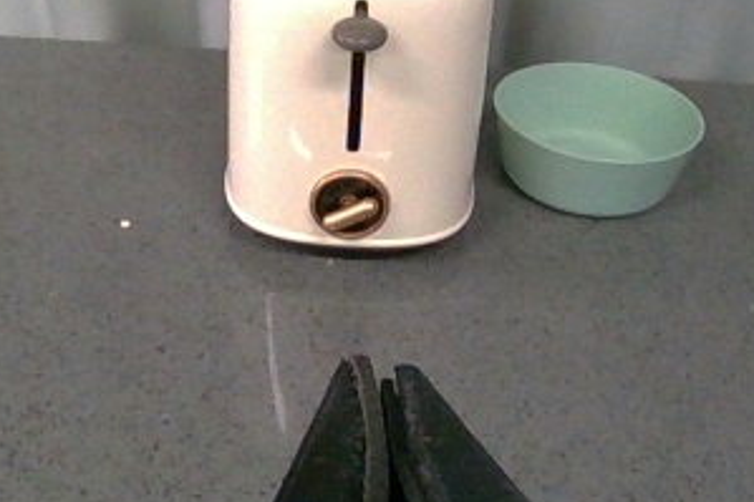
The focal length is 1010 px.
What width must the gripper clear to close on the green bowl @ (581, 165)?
About 11.3 cm

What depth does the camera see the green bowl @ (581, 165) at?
About 53.9 cm

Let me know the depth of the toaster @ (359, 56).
About 45.4 cm

